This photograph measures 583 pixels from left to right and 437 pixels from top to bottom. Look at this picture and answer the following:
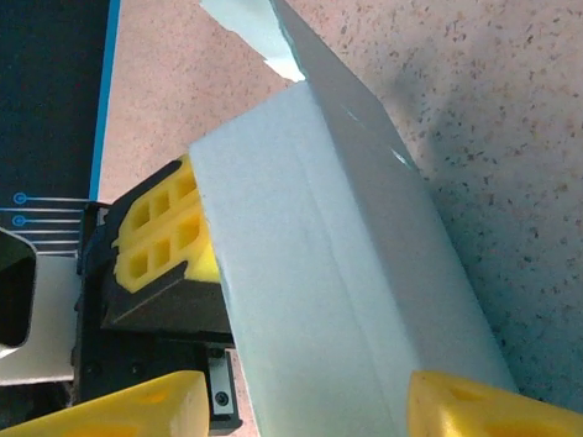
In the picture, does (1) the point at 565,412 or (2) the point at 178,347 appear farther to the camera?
(2) the point at 178,347

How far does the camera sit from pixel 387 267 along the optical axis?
0.351 feet

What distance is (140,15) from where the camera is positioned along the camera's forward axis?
1.810 feet

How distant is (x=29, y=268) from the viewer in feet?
0.56

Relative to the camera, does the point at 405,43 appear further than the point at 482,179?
Yes

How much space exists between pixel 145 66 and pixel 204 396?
51.1cm

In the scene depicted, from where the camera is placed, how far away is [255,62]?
0.35 metres

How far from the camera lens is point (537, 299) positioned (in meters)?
0.18

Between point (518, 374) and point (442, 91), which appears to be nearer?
point (518, 374)

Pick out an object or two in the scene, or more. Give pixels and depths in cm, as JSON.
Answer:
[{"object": "folded panel", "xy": [322, 285], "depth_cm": 11.0}]

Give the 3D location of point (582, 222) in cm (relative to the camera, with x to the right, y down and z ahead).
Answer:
(10.2, 0.2, 16.7)

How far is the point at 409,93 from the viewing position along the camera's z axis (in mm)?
232

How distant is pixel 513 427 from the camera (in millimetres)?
70

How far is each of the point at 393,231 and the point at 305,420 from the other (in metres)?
0.05

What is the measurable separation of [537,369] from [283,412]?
12.0cm

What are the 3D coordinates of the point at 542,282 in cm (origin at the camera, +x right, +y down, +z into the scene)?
(9.4, 2.4, 17.9)

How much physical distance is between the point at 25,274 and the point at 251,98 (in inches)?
8.67

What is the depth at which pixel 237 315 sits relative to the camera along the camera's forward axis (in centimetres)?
12.0
